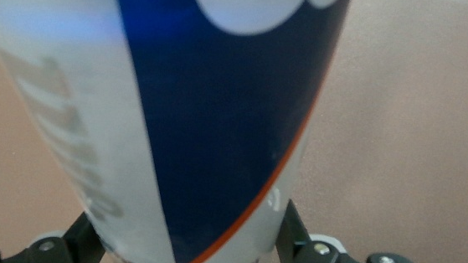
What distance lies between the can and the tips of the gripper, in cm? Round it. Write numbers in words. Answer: thirteen centimetres
